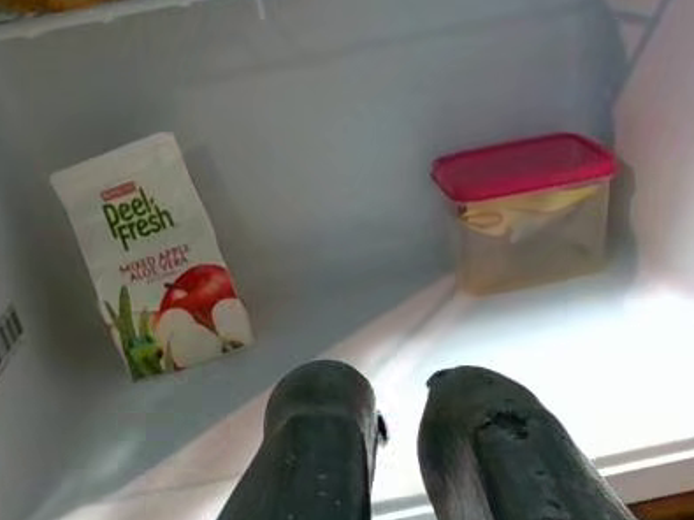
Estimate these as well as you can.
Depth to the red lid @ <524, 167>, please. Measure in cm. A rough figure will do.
~42 cm

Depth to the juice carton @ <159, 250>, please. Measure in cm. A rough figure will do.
~39 cm

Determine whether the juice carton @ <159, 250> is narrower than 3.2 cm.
No

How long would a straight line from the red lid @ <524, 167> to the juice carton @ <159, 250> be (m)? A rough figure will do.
~0.22 m

